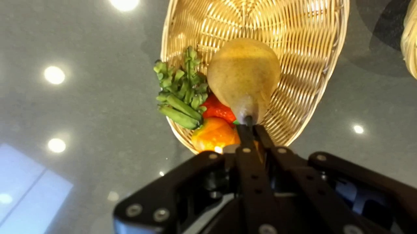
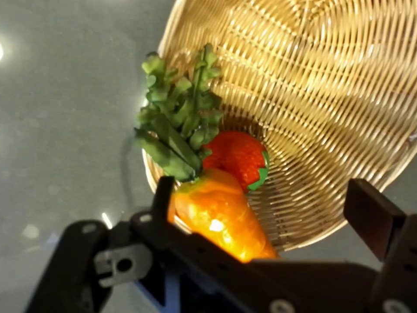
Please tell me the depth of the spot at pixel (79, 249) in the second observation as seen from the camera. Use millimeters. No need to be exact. 96
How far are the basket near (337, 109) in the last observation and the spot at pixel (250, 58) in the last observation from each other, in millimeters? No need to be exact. 75
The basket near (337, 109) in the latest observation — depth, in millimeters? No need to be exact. 232
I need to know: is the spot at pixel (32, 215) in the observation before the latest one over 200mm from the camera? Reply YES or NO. YES
